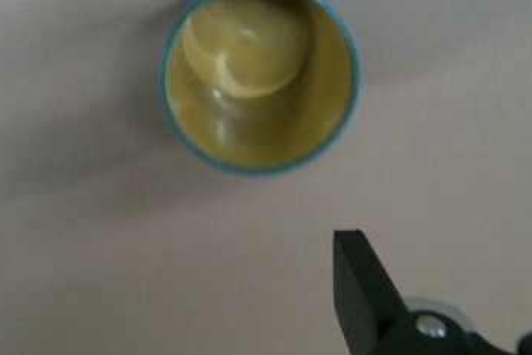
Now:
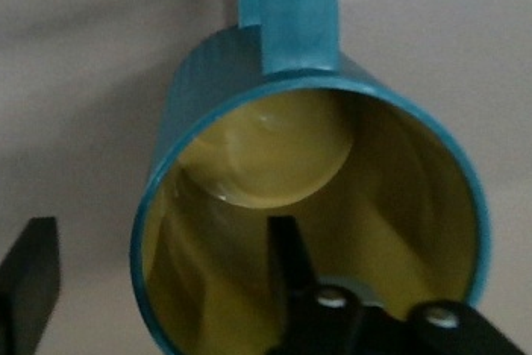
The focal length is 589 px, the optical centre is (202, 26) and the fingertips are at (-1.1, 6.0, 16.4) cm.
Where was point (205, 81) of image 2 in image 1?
out of view
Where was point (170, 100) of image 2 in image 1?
[182, 16]
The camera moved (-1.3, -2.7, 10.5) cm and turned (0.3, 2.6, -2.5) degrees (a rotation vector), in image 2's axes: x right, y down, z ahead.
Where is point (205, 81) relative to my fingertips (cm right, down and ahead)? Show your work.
Same point in image 1: out of view, so can't triangulate
Depth by eye ~ 15.9 cm
Right of the camera = (x - centre x) * depth / focal length = (205 - 202) * 15.9 / 589 = 0.1 cm
Down from the camera = (y - centre y) * depth / focal length = (81 - 26) * 15.9 / 589 = 1.5 cm
From the fingertips = (right, down, depth) - fingertips = (0.1, 1.5, 15.9) - (-1.1, 6.0, 16.4) = (1.2, -4.5, -0.5) cm
Would closing now pinch that exact spot? no
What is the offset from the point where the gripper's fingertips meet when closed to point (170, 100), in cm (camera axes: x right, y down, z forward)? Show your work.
Same point in image 1: (182, 16)
Lens distortion: small
With the camera's turn undone = (182, 16) rotated by (-0.3, -2.6, 2.5) degrees = (156, 18)
Disparity in y = 18 - 100 = -82 px
Pixels from centre = 18 - 26 = -8 px
Depth = (focal length * move down - pixels from centre * move ahead) / disparity = (589 * (-2.7) - (-8) * 10.5) / (-82) = (-1590.3 - (-84)) / (-82) = -1506.3 / (-82) = 18.4 cm
Right of the camera = (x - centre x) * depth / focal length = (170 - 202) * 18.4 / 589 = -1.0 cm
Down from the camera = (y - centre y) * depth / focal length = (100 - 26) * 18.4 / 589 = 2.3 cm
From the fingertips = (right, down, depth) - fingertips = (-1.0, 2.3, 18.4) - (-1.1, 6.0, 16.4) = (0.1, -3.7, 2.0) cm
Would closing now pinch that exact spot? no
